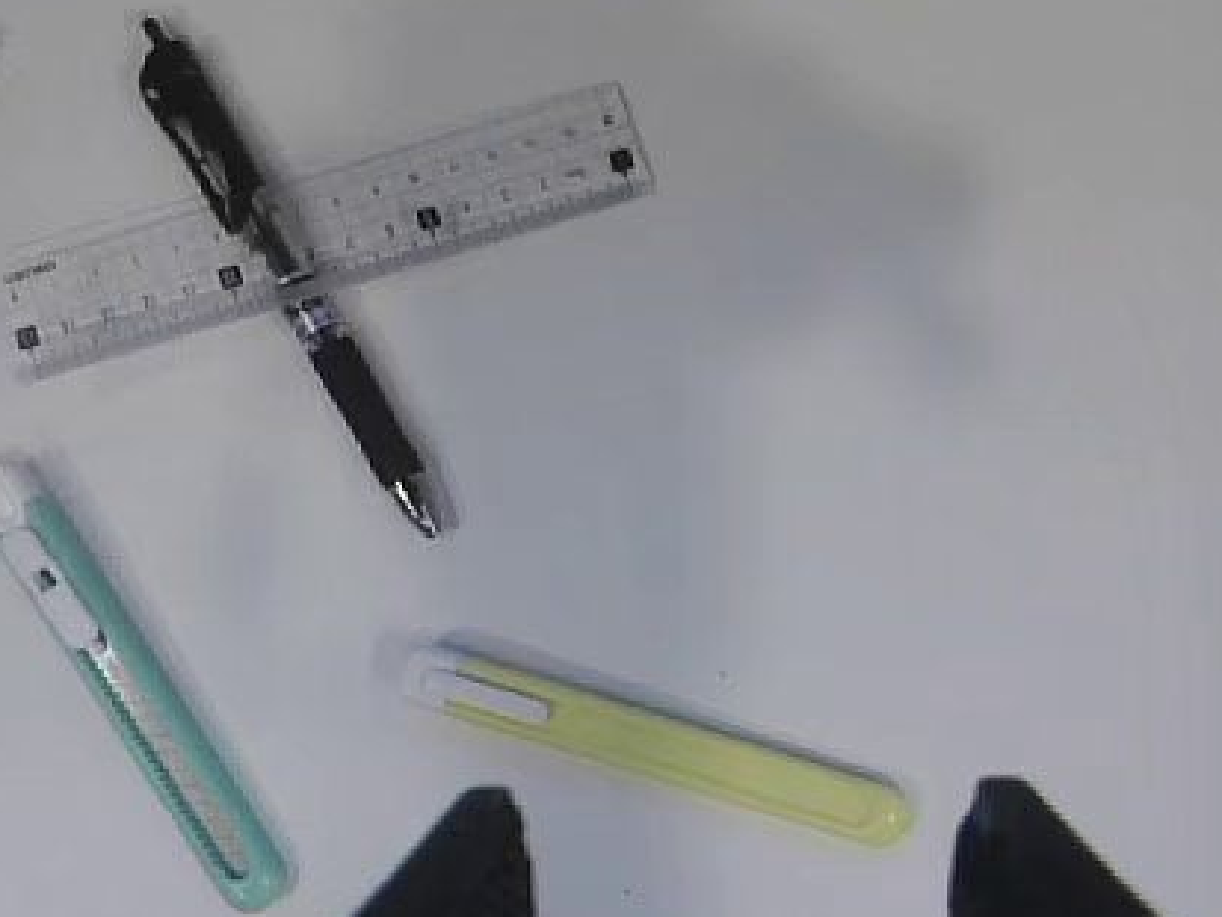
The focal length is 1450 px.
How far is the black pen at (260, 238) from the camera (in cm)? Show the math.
True span ≈ 14.8 cm
Endpoints: (142, 28), (428, 536)
Span in the image = √((428 − 142)² + (536 − 28)²) = 583 px
Depth = focal length × true span ÷ span in the image = 1450 × 14.8 ÷ 583 = 36.8 cm
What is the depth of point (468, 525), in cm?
36.5
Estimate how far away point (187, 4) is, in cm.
36.9
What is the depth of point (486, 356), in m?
0.365
